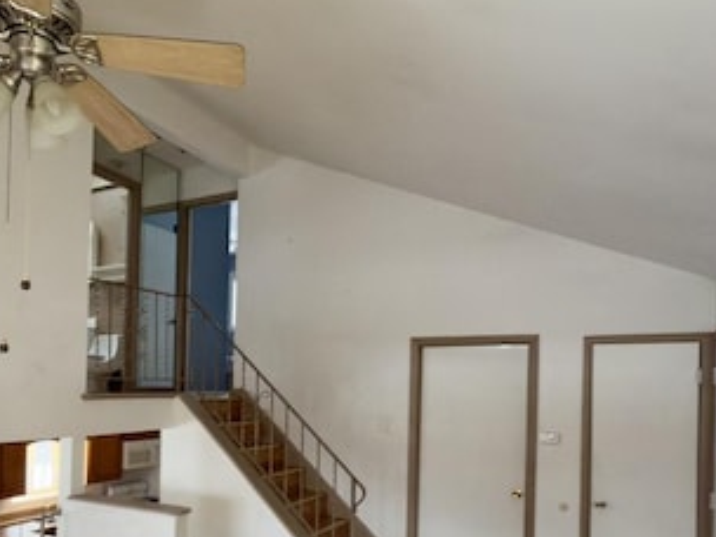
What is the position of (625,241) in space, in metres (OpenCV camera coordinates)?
(1.67, -0.10, 4.24)

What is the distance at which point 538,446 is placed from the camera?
456cm

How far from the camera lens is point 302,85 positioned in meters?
3.30

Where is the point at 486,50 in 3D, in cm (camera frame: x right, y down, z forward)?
(41, -72, 233)

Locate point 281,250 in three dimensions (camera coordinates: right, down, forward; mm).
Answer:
(-796, -125, 5678)

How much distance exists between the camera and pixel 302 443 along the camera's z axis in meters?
5.21

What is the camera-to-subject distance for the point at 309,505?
4.75 m

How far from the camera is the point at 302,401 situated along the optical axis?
528 cm

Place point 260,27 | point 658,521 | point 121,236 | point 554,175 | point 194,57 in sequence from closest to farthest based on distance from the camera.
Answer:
point 194,57 < point 260,27 < point 554,175 < point 658,521 < point 121,236

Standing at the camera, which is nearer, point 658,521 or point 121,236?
point 658,521

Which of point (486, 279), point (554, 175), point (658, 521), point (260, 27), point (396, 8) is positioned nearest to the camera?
point (396, 8)

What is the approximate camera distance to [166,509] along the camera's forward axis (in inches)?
142

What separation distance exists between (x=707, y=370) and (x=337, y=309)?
2752mm

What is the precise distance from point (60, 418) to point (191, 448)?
1.40 meters

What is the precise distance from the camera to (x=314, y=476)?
5.06 meters

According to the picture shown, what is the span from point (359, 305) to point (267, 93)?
2197mm

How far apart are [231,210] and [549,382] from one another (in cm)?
360

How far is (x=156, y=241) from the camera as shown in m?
6.17

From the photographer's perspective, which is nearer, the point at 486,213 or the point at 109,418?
the point at 109,418

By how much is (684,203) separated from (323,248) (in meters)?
2.98

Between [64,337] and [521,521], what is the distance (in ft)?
12.0

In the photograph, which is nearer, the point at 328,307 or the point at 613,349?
the point at 613,349

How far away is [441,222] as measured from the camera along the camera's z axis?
519 centimetres
